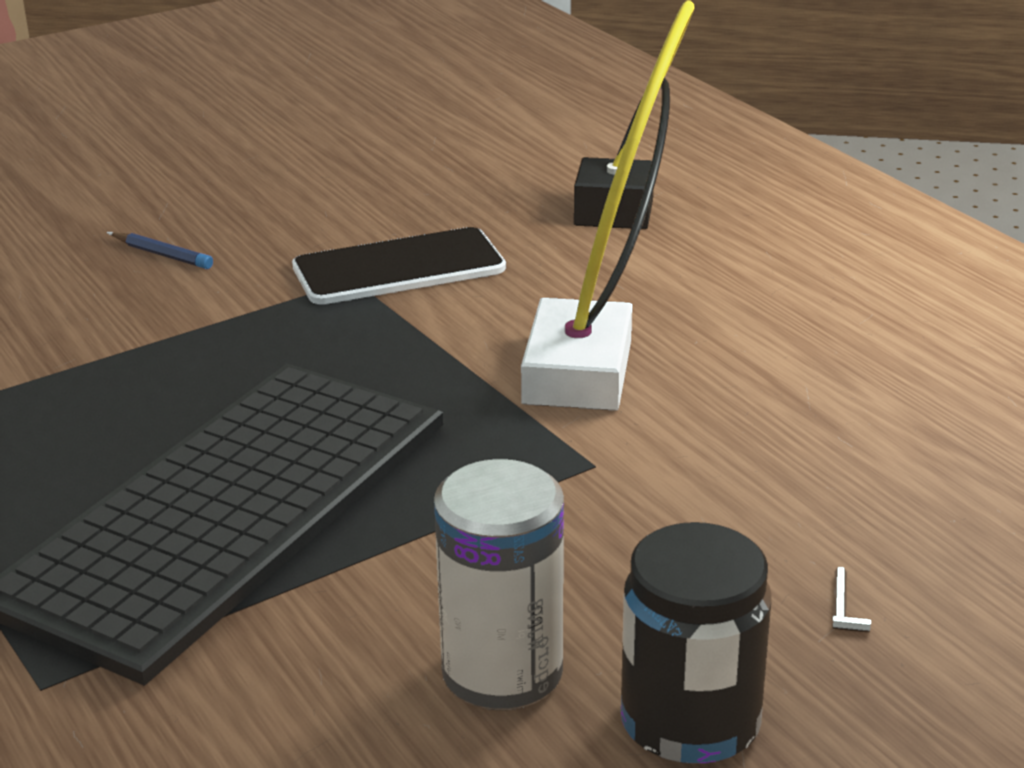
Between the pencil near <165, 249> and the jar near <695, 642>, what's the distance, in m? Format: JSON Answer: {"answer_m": 0.69}
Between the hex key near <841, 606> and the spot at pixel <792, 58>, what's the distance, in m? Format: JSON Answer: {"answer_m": 2.98}
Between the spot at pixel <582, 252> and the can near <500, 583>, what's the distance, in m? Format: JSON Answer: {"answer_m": 0.55}
